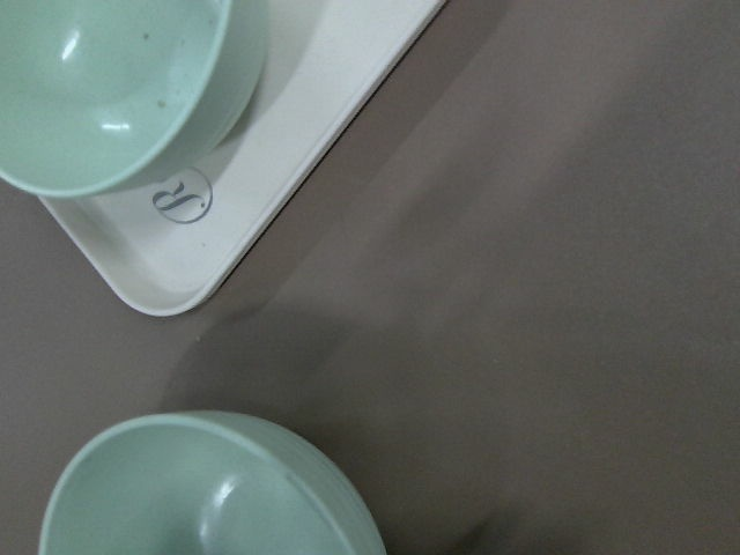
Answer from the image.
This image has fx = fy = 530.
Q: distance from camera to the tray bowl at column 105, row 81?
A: About 0.230m.
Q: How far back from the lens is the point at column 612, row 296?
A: About 0.174m.
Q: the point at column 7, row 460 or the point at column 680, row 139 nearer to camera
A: The point at column 680, row 139.
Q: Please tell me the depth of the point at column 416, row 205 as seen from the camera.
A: About 0.196m.
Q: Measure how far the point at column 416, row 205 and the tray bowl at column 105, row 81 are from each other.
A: About 0.147m.
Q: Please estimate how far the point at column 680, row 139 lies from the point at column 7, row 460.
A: About 0.339m.
